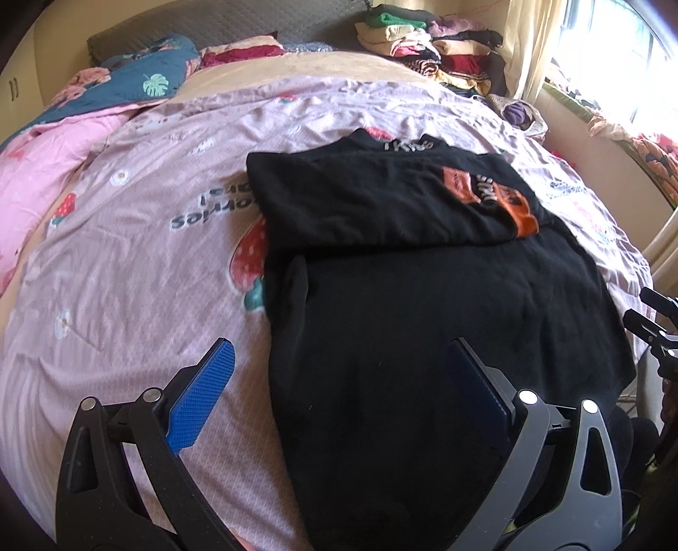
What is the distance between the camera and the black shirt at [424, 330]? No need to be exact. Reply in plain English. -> Measured from the camera, the black shirt at [424, 330] is 18 centimetres away.
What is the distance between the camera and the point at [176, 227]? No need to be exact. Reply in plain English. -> Measured from the camera, the point at [176, 227] is 23 centimetres away.
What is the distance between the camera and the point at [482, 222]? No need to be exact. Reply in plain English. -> Measured from the camera, the point at [482, 222] is 25 centimetres away.
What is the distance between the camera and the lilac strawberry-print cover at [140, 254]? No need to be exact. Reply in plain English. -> Measured from the camera, the lilac strawberry-print cover at [140, 254] is 21 centimetres away.
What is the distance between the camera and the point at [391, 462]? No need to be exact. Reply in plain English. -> Measured from the camera, the point at [391, 462] is 13 centimetres away.
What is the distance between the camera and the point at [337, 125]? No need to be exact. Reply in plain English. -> Measured from the camera, the point at [337, 125] is 40 centimetres away.
